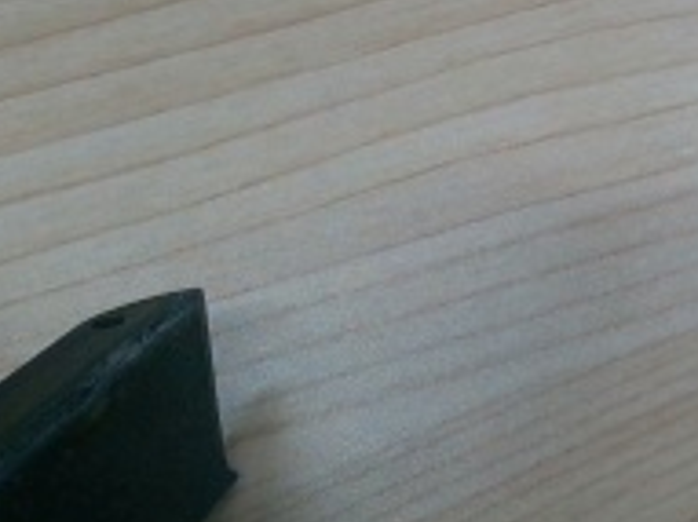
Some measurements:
Input: Compute the depth of the surface at (250, 136) in camera coordinates.
Output: 5.0 inches
Input: Answer this for the image: the surface at (531, 337) closer to the camera than the surface at (85, 359)?
Output: no
Input: Camera-to-surface at (63, 509) range?
Output: 2.7 inches
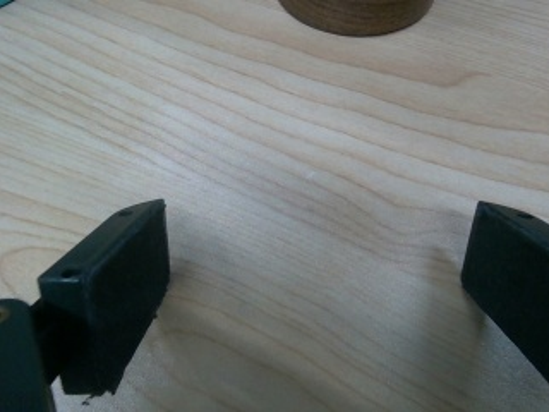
Input: Compute the depth of the surface at (304, 349) in camera coordinates.
Output: 3.7 inches
Input: Answer this for the image: the surface at (21, 345) closer to the camera than the surface at (237, 248)?
Output: yes
Input: Camera-to-surface at (503, 390) range?
Output: 3.5 inches
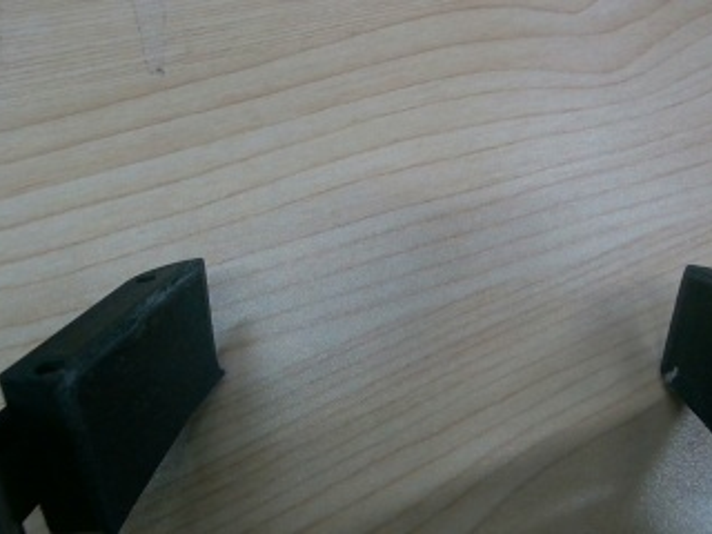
Input: Compute the depth of the surface at (243, 392) in camera coordinates.
Output: 3.9 inches
Input: Answer this for the image: the surface at (192, 479) closer to the camera than the surface at (317, 183)?
Output: yes
Input: Camera-to-surface at (5, 330) range?
Output: 4.2 inches
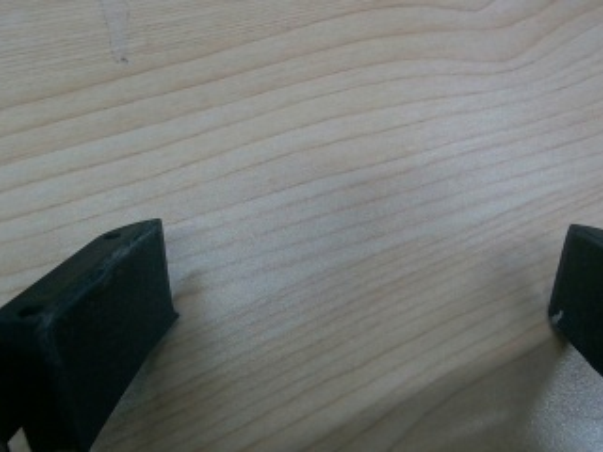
Input: Compute the depth of the surface at (51, 234) in camera coordinates.
Output: 4.3 inches
Input: Answer this for the image: the surface at (151, 356) closer to the camera than the surface at (251, 164)?
Output: yes
Input: Camera-to-surface at (253, 255) range?
Output: 4.1 inches
